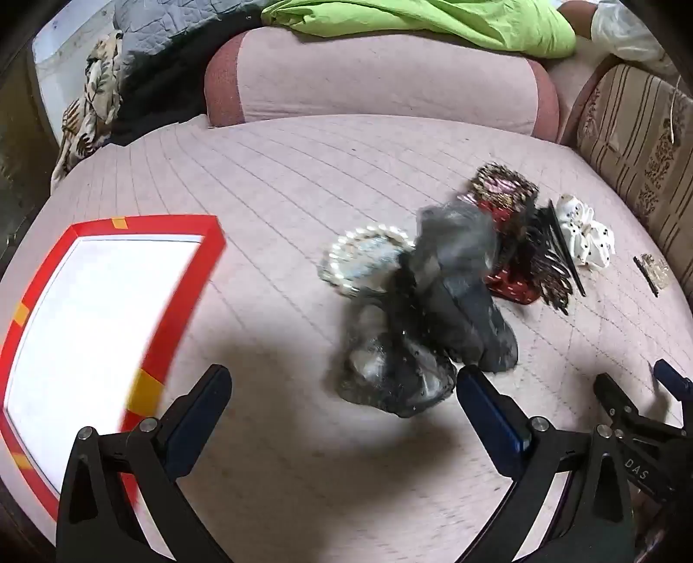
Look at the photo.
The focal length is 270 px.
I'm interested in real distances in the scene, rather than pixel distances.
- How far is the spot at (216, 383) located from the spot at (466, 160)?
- Around 0.344 metres.
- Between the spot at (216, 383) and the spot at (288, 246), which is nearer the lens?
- The spot at (216, 383).
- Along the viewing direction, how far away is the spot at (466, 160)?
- Around 0.282 metres.
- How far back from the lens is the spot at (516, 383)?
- Around 0.129 metres.
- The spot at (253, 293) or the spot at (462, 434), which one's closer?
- The spot at (462, 434).
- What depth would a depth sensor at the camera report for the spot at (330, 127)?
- Around 0.354 metres.
